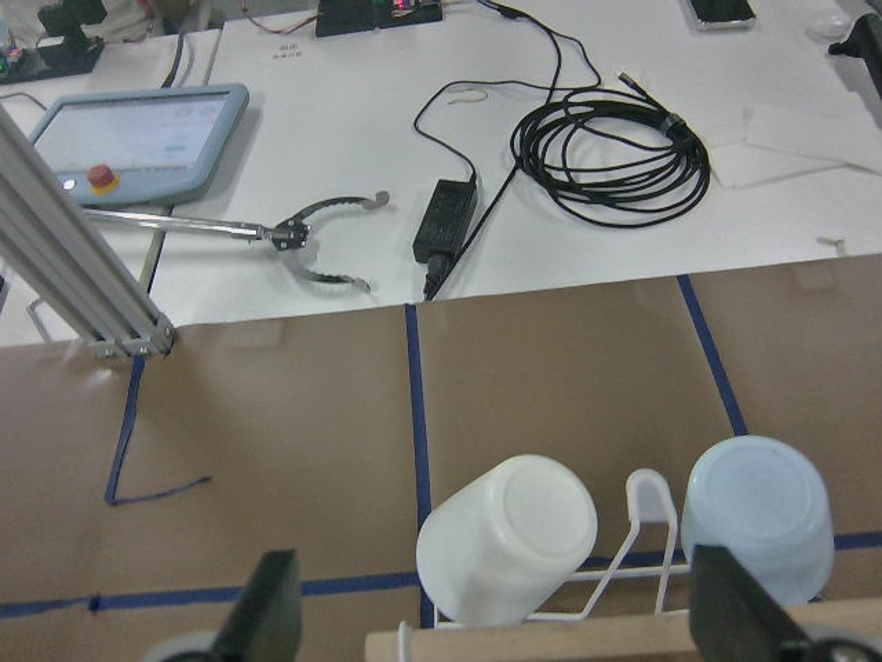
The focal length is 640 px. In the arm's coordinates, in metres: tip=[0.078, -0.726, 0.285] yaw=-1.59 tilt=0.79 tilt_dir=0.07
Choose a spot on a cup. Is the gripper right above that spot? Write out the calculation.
Cup: pixel (500, 545)
Going straight down, the gripper lands at: (505, 656)
Offset right in the image ≈ 0.001 m
Offset up in the image ≈ 0.049 m
Image right, in the arm's axes = (cos(yaw), sin(yaw)) = (cos(-1.59), sin(-1.59)) = (-0.019, -1.000)
Image up, in the arm's axes = (-sin(yaw), cos(yaw)) = (1.000, -0.019)
Move = offset right × image right + offset up × image up = 0.001 × (-0.019, -1.000) + 0.049 × (1.000, -0.019) = (0.049, -0.002) m
Target = tip + move = (0.078, -0.726) + (0.049, -0.002) = (0.127, -0.728) m
Distance to move = √(0.049² + (-0.002)²) = 0.049 m
Lined up (within 0.02 m)? 0.049 ≥ 0.02, so no
